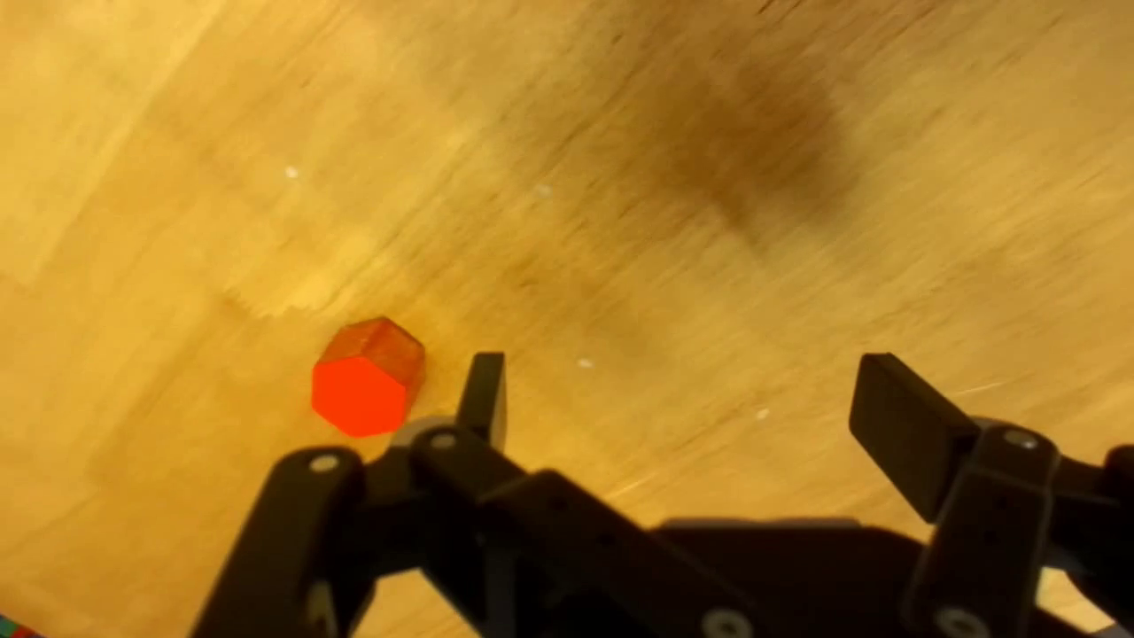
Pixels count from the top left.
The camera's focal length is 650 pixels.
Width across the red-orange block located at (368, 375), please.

Around 3.7 centimetres, I'd say.

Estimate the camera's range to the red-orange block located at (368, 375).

I'd estimate 23.5 centimetres.

